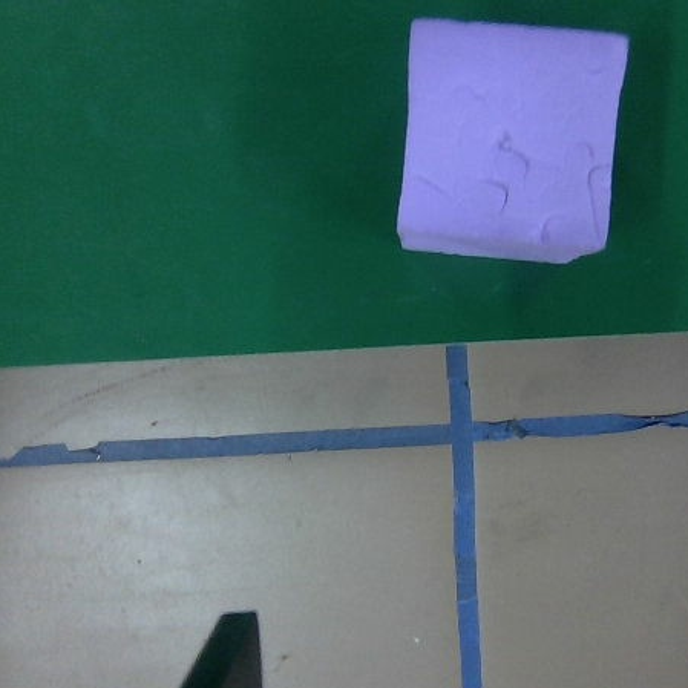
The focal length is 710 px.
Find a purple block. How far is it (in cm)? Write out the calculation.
Pixel: (512, 103)
Endpoints: (407, 134), (614, 150)
Apparent size = sqrt((614 - 407)^2 + (150 - 134)^2) = 208 px
Real size: about 5.9 cm
Distance = focal length * real size / apparent size = 710 * 5.9 / 208 = 20.1 cm
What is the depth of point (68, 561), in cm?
35.2
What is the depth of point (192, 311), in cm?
25.9
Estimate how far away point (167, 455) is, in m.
0.344
